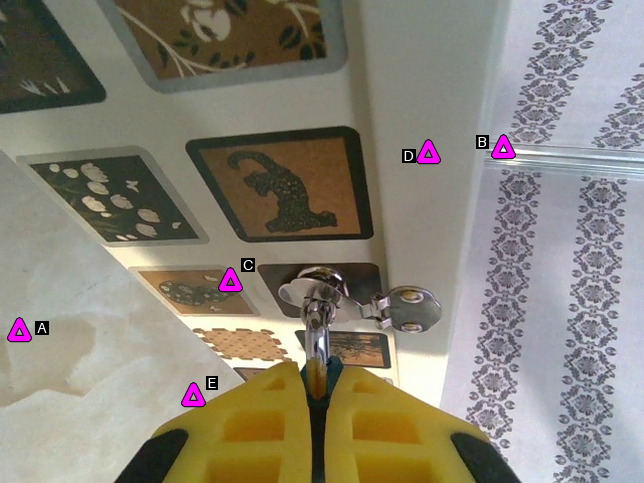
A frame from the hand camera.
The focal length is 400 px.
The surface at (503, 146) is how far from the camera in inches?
29.4
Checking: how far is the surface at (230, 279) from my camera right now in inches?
3.9
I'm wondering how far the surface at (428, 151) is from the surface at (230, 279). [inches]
2.4
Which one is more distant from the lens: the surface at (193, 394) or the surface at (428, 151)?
surface at (193, 394)
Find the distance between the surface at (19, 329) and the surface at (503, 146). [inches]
31.5
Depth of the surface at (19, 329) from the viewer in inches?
4.5
